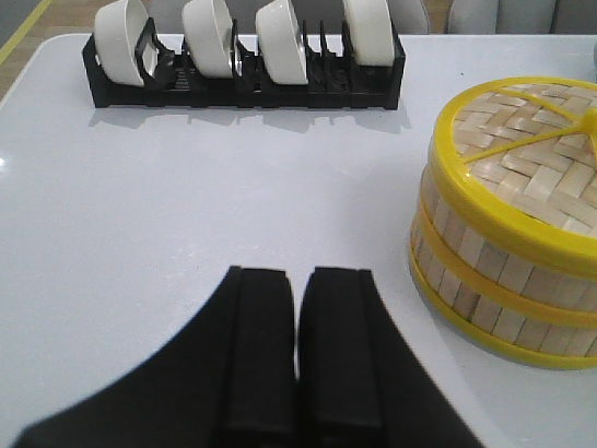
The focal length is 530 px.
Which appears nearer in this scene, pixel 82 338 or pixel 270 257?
pixel 82 338

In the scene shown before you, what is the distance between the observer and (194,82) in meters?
0.697

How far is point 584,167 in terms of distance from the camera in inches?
15.05

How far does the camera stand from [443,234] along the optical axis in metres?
0.432

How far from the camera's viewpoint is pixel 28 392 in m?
0.417

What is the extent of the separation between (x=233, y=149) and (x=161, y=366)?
576 millimetres

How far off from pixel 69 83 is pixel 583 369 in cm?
69.3

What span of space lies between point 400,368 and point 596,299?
13.70 inches

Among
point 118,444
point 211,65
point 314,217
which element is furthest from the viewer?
point 211,65

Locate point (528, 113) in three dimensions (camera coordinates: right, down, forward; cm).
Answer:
(18.7, -9.0, 43.3)

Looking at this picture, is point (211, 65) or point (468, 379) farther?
point (211, 65)

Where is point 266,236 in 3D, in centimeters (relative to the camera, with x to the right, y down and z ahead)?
(-3.2, 1.2, 53.9)

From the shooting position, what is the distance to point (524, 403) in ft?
1.383

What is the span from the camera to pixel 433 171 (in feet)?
1.398

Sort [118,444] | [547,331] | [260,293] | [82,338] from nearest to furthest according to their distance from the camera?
[118,444], [260,293], [547,331], [82,338]

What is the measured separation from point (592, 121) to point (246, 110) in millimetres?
424

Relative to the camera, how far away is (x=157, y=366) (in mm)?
80

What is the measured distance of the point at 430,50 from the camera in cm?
83.8

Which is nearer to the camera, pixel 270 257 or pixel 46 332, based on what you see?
pixel 46 332

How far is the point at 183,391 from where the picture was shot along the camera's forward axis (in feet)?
0.246

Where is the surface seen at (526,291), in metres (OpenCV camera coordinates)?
(0.163, 0.048, 0.391)

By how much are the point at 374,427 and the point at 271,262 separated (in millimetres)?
442

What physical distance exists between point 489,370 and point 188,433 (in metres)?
0.419
